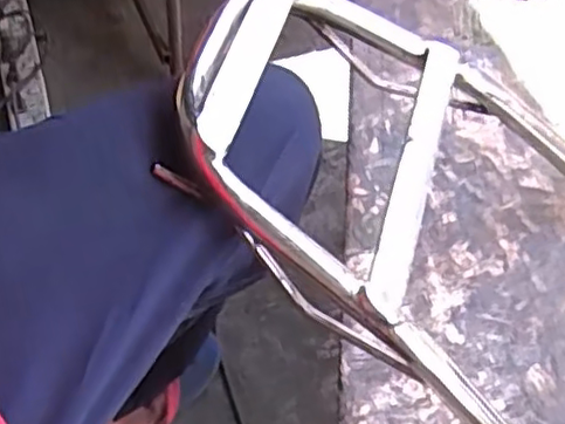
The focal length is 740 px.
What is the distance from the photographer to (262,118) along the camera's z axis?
1.508 feet

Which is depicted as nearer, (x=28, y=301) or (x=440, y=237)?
(x=28, y=301)

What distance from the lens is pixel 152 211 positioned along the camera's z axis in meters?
0.44

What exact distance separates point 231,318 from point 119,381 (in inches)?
23.48

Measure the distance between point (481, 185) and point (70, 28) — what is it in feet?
2.87

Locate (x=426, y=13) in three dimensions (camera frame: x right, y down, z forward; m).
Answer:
(0.149, -0.210, 0.788)

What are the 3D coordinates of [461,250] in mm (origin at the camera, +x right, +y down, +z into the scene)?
(149, 31, 645)

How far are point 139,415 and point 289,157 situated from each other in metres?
0.52

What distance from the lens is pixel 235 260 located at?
1.608 ft

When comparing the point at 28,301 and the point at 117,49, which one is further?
the point at 117,49

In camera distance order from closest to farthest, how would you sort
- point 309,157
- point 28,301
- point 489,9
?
point 28,301 → point 309,157 → point 489,9

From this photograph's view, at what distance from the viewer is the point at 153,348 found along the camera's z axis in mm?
437

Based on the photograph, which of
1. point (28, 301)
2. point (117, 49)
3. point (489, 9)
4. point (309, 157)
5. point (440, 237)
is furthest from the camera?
point (117, 49)

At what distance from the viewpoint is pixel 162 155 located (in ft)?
1.46

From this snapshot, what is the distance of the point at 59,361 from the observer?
398mm

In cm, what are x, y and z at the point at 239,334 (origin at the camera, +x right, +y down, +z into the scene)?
(-6.1, 16.5, 100.6)

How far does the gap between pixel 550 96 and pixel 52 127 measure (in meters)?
0.52

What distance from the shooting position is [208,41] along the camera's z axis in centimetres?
45.1

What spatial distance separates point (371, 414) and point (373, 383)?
2.4cm

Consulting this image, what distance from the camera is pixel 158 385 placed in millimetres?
716

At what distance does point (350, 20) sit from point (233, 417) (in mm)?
591

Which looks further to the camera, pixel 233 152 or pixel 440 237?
pixel 440 237

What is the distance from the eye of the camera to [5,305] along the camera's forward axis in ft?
1.29
